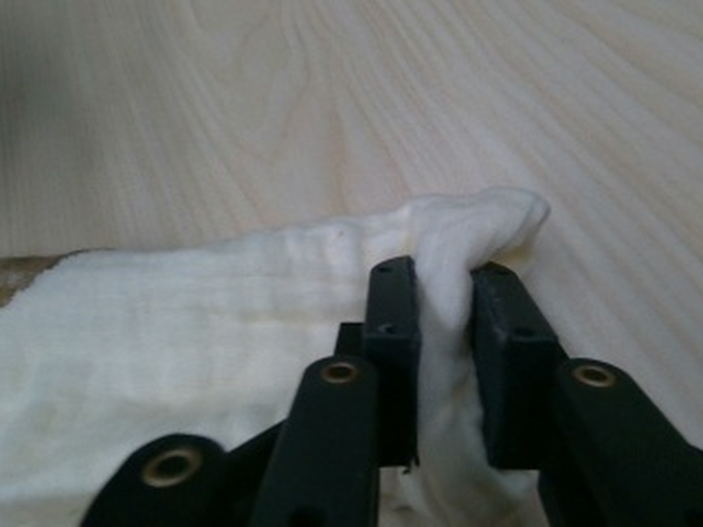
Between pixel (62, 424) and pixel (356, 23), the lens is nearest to pixel (62, 424).
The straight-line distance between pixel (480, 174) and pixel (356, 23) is 7.7cm.
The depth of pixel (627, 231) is 11.5cm.
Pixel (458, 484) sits 7.6cm from the camera.
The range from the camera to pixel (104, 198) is 15.0cm.
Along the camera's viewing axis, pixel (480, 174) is 13.0cm out.
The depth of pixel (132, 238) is 14.1cm.
